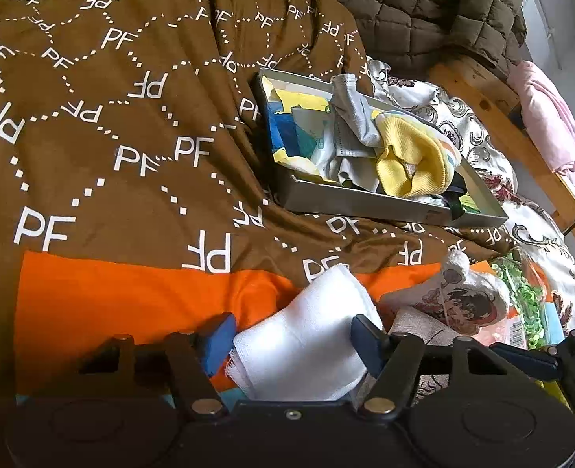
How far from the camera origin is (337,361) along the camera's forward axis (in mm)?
144

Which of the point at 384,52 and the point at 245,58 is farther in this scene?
the point at 384,52

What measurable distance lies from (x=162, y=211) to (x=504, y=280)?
13.71 inches

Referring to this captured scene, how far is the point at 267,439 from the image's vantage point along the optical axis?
0.162ft

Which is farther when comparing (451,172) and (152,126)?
(451,172)

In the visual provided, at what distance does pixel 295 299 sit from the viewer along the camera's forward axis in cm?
16.9

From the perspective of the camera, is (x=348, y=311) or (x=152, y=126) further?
(x=152, y=126)

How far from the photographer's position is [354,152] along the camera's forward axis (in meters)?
0.27

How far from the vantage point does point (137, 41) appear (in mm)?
213

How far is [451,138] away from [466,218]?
0.31 m

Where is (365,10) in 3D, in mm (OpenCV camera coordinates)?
(201, -596, 596)

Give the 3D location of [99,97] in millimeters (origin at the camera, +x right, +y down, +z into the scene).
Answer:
(-149, -110, 182)

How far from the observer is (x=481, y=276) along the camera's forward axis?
145 millimetres

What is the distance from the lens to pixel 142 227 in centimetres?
15.1

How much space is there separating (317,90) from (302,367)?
0.41m

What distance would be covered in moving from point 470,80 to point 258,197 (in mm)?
688

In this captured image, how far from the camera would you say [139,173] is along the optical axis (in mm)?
164

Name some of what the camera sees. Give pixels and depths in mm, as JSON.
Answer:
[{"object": "yellow sock", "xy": [411, 163], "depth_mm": 277}, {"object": "grey metal tray", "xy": [368, 205], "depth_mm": 269}, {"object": "folded white cloth", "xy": [306, 332], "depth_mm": 152}, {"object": "quilted jacket", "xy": [428, 14], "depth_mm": 555}]
